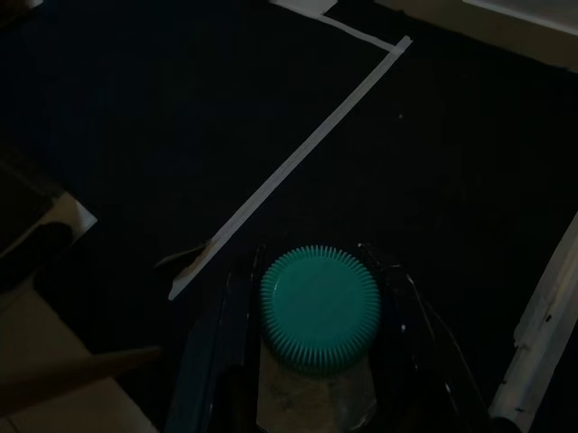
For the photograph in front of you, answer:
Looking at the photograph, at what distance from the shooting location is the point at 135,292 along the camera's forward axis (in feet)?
2.83

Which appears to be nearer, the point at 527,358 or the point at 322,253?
the point at 322,253

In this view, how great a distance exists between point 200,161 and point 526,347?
89.0cm

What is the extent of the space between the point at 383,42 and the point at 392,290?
1293mm

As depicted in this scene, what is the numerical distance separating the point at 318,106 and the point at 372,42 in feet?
1.10

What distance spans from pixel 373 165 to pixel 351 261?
91.5 centimetres

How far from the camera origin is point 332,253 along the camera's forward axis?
0.292 feet

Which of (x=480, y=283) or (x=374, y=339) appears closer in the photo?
(x=374, y=339)

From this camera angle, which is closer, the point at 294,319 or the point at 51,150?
the point at 294,319

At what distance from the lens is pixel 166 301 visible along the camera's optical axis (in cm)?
84.5

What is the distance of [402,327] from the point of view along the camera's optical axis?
0.08 m

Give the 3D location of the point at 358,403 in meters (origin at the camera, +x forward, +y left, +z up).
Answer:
(0.084, -0.015, -0.043)

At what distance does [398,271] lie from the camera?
3.68 inches

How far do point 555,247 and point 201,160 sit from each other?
0.90 meters

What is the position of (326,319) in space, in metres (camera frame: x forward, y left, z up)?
(0.075, -0.007, -0.021)

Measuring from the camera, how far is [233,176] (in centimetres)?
99.4

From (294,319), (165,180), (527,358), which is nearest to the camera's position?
(294,319)

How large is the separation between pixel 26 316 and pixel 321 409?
1.02 meters

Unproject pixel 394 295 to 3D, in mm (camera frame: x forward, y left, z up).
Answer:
(85, -24, -18)

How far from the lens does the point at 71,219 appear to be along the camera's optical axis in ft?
3.21

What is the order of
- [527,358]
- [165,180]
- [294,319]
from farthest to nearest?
[165,180] → [527,358] → [294,319]

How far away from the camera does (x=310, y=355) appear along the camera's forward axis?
0.07 meters

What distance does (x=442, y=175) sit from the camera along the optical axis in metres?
0.94
